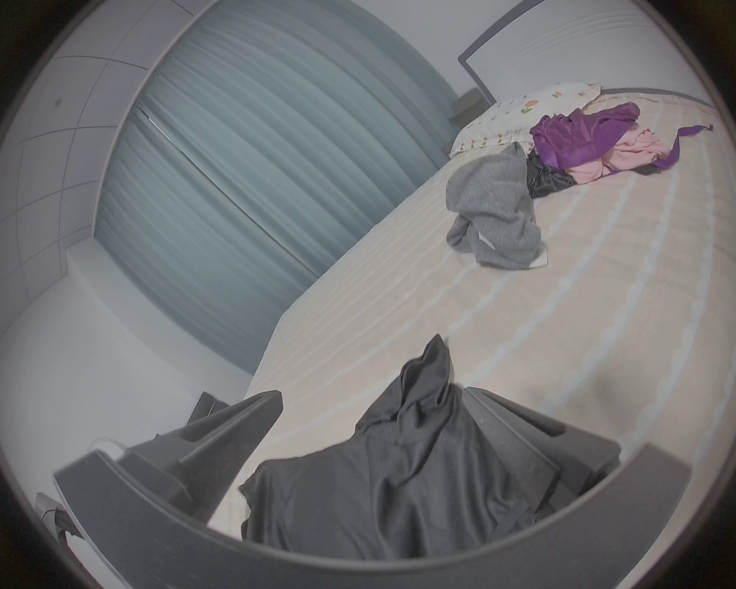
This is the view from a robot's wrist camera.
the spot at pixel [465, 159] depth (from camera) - 0.72 m.
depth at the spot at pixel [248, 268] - 1.47 m.
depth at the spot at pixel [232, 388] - 1.86 m.
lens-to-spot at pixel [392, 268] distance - 0.53 m.
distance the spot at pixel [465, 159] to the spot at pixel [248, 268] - 1.64 m.
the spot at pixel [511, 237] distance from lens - 0.21 m.
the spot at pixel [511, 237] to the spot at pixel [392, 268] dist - 0.34 m.
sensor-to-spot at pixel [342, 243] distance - 1.43 m.
